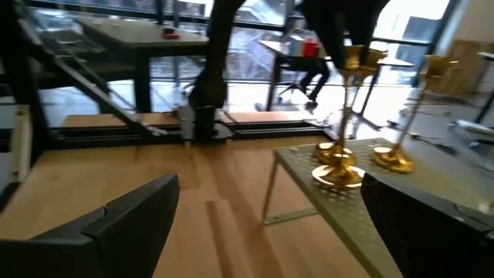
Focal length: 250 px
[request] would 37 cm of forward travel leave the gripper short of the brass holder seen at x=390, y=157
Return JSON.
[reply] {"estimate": false}
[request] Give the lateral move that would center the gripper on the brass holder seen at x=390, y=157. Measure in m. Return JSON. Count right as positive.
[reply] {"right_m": 0.201}
